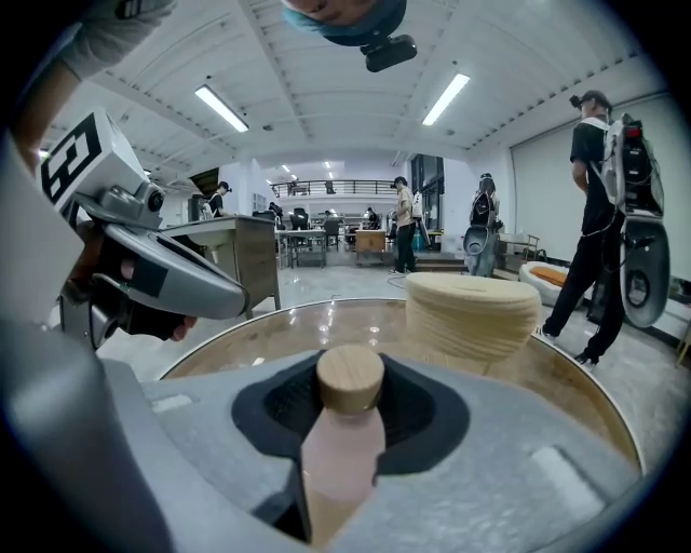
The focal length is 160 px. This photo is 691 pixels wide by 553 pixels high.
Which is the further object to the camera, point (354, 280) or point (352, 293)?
point (354, 280)

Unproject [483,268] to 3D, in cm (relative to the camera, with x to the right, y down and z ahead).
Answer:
(222.6, -5.6, 228.0)

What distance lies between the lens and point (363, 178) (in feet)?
16.896

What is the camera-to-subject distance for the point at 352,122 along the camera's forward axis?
252.8 cm

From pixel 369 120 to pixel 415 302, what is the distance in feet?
12.187

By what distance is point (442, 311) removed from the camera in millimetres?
191

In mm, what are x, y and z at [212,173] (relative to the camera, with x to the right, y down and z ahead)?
(-4106, -2934, 3531)

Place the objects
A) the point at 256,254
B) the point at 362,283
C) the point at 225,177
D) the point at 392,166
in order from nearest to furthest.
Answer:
the point at 256,254
the point at 362,283
the point at 225,177
the point at 392,166

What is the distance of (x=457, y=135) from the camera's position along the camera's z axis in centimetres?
249.3

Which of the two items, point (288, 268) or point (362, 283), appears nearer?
point (362, 283)

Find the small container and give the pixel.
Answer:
(347, 437)

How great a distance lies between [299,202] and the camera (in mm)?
5155

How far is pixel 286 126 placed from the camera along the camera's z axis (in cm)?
250.0

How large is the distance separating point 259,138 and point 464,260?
5.313 metres

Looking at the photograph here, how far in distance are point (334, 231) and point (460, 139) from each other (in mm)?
3898

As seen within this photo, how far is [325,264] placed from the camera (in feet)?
12.222

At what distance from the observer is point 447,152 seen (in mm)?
3040

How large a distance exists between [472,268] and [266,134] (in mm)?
4838
